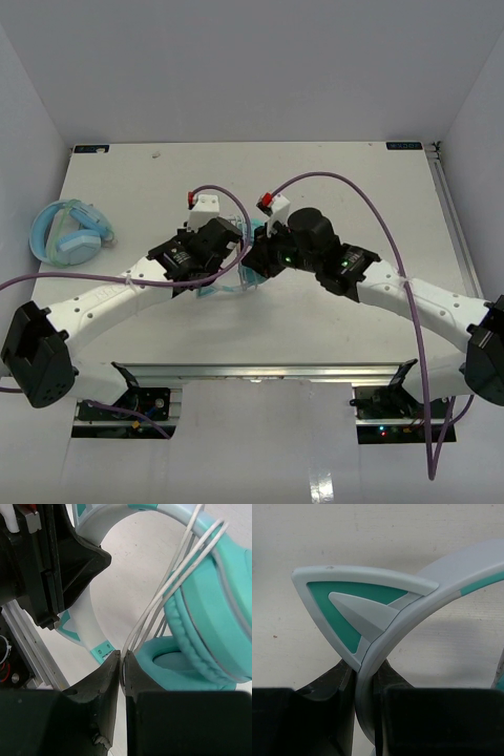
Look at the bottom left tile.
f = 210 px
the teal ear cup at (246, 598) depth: 11 cm
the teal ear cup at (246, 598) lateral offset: Right 7 cm
